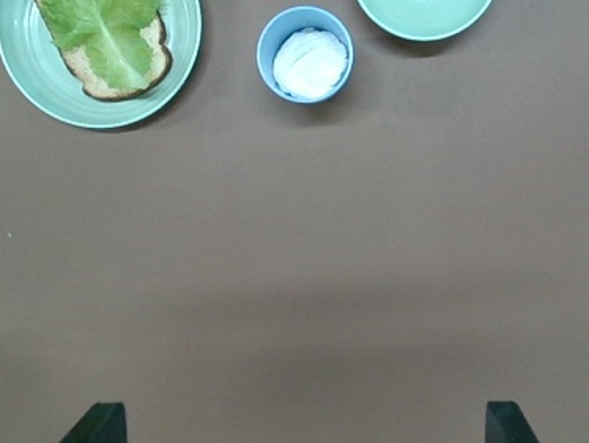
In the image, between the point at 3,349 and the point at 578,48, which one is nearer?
the point at 578,48

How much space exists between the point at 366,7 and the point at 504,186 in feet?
0.722

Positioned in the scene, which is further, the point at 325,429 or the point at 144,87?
the point at 325,429

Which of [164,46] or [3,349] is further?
[3,349]

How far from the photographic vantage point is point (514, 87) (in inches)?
22.63

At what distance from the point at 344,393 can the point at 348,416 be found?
0.083ft

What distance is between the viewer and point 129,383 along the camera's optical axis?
2.147ft

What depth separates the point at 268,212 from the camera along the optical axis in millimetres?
617

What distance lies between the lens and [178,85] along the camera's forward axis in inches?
23.19

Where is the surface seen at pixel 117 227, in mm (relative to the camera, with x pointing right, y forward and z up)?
(-178, 636, -5)

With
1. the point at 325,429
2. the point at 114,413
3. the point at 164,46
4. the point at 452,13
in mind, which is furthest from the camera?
the point at 325,429

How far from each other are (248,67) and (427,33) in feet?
0.585

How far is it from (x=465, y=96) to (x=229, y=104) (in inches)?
9.19

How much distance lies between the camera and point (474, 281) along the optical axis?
60.2cm

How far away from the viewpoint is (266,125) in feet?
1.990

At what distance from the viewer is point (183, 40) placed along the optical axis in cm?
59.8

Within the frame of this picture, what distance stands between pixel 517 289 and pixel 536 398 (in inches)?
4.48

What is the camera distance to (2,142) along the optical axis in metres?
0.638

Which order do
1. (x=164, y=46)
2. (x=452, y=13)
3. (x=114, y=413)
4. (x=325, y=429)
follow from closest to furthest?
(x=114, y=413)
(x=452, y=13)
(x=164, y=46)
(x=325, y=429)

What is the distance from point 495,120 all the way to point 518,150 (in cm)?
3.8

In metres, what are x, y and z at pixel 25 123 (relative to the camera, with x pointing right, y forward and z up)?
(-0.270, 0.633, 0.099)

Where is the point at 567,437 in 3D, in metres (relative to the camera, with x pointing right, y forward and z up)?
(0.279, 0.611, -0.220)

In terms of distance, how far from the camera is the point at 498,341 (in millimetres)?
607
